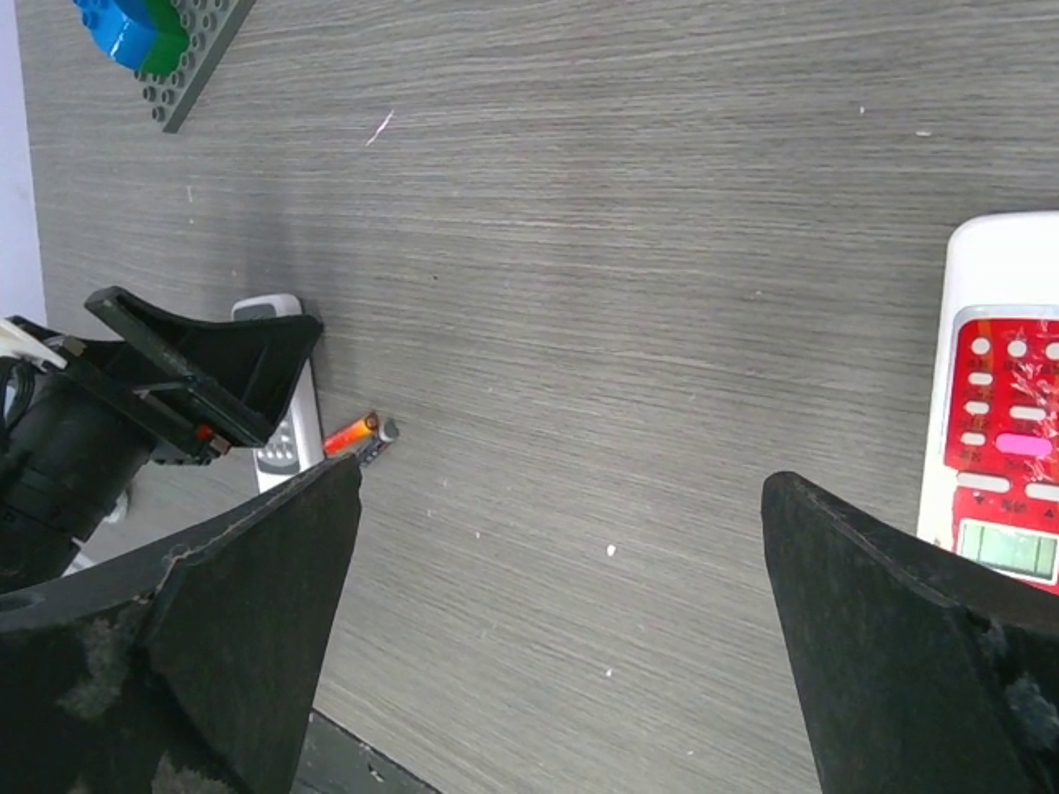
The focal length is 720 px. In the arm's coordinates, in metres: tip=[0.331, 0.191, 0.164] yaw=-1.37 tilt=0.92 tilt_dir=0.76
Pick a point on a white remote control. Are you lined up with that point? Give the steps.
White remote control: at (1051, 288)
Going straight down, the gripper lands at: (788, 401)
Error right in the image ~ 0.081 m
Error up in the image ~ 0.042 m
Image right, in the arm's axes = (cos(yaw), sin(yaw)) = (cos(-1.37), sin(-1.37)) = (0.199, -0.980)
Image up, in the arm's axes = (-sin(yaw), cos(yaw)) = (0.980, 0.199)
Move = error right * image right + error up * image up = 0.081 * (0.199, -0.980) + 0.042 * (0.980, 0.199) = (0.057, -0.071) m
Target = tip + move = (0.331, 0.191) + (0.057, -0.071) = (0.388, 0.120) m
Distance to move = sqrt(0.057**2 + (-0.071)**2) = 0.091 m
Lined up (within 0.02 m)? 0.091 >= 0.02, so no
